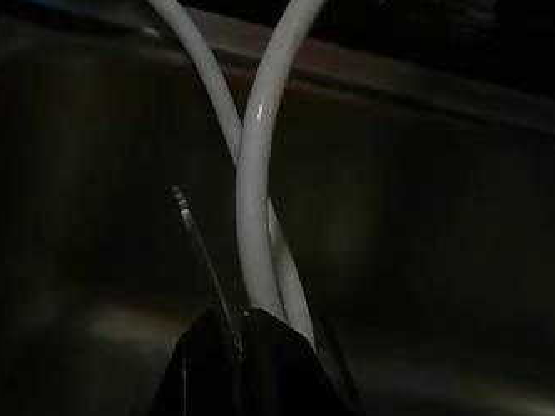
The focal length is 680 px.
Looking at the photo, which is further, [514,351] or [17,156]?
[514,351]

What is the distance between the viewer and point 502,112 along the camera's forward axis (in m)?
0.363

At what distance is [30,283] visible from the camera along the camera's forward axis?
0.356m

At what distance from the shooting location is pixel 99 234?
14.34 inches

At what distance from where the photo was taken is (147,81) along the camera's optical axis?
1.072ft

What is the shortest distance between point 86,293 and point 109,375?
1.94 inches

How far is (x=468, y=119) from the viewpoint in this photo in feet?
1.169

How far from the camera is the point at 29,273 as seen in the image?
35.2cm

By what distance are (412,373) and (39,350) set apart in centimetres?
22.8

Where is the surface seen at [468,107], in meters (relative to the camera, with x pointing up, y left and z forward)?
(0.050, -0.094, 0.357)

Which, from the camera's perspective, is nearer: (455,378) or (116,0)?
(116,0)

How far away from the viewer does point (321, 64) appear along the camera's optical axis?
339 millimetres

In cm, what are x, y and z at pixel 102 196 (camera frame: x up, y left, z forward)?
(0.6, 9.3, 35.0)

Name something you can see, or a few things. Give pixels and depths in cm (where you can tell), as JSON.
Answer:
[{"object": "thin metal utensil", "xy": [203, 253]}, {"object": "white hose", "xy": [293, 17], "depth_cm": 24.1}]

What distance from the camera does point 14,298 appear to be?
351 millimetres

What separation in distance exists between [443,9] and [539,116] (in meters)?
0.082

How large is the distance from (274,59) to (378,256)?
0.194 metres

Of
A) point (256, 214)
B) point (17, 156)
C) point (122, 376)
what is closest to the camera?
point (256, 214)
